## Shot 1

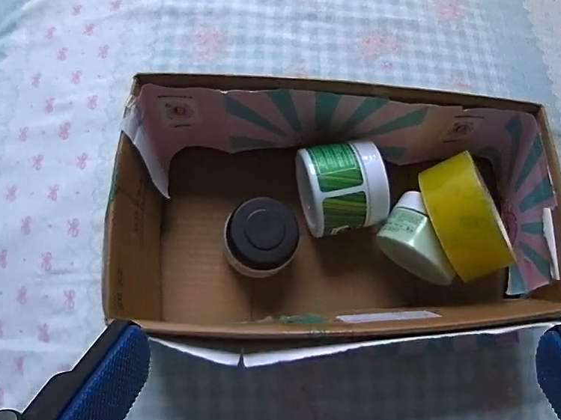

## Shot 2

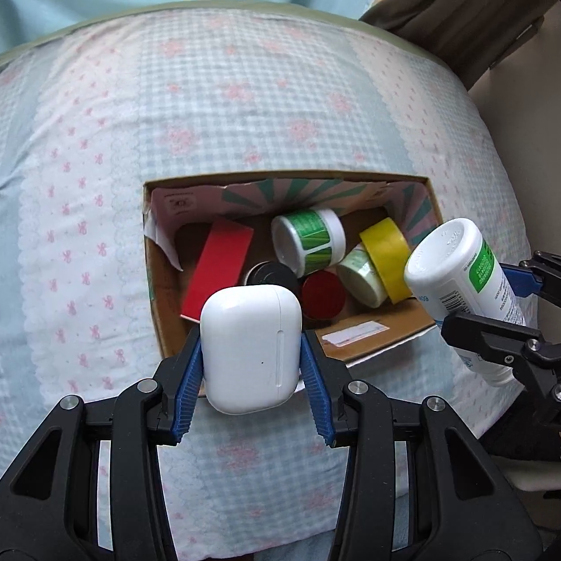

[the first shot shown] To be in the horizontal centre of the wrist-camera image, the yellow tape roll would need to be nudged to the left.
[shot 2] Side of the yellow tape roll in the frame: right.
